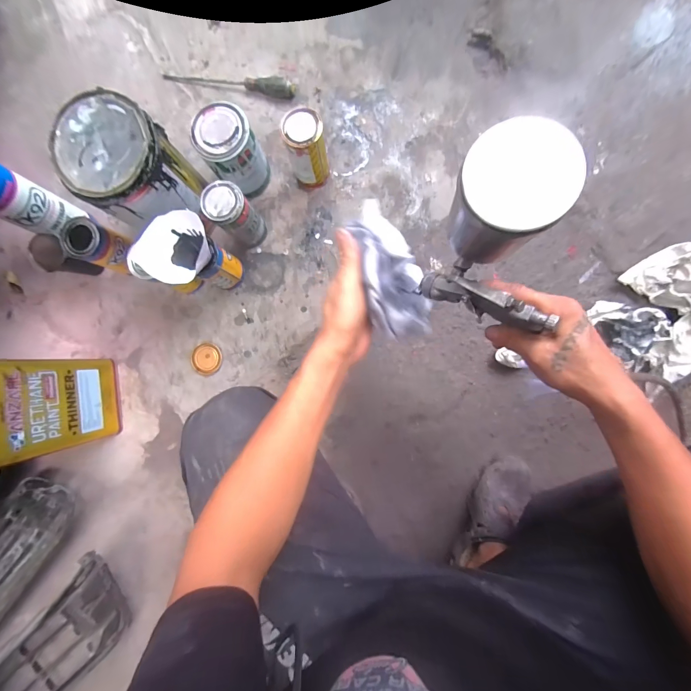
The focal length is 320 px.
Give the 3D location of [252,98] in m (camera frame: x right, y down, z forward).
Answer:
(-0.199, -0.526, 0.684)

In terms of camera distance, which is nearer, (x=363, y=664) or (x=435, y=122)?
(x=363, y=664)

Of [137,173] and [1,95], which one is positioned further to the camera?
[1,95]

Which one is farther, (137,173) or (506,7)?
(506,7)

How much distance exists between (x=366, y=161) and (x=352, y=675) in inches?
29.49

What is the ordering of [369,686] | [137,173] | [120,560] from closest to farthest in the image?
[369,686]
[137,173]
[120,560]

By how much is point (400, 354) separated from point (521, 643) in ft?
1.496

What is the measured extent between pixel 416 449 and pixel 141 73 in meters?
1.002

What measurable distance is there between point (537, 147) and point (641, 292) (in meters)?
0.572

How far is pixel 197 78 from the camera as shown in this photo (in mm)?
699

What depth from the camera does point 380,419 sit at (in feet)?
2.168

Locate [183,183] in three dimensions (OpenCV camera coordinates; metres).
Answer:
(-0.281, -0.281, 0.559)

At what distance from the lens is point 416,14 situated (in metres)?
0.666

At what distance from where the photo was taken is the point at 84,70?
0.714 metres

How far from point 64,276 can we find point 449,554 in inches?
39.09

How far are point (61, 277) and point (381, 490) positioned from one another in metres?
0.820

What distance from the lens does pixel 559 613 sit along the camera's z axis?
0.355m

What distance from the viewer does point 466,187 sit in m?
0.230

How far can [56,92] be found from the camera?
718 mm

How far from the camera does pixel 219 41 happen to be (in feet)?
2.286

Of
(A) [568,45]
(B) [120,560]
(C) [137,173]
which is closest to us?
(C) [137,173]

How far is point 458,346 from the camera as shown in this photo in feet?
2.137

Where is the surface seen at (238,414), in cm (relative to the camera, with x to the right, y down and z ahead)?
(-12.9, 8.3, 38.6)
